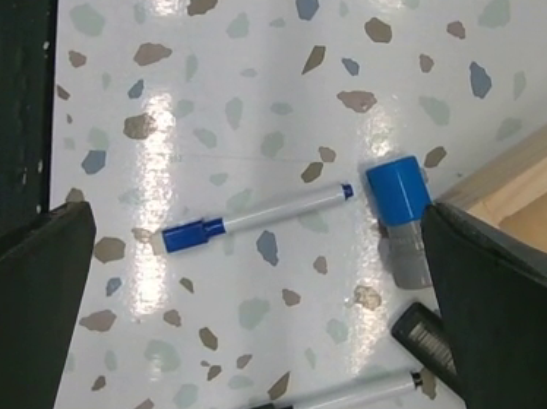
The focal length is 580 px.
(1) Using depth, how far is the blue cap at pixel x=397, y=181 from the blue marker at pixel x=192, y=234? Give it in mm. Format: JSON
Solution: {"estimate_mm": 110}
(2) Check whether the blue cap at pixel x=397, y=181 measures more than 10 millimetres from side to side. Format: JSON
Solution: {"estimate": true}
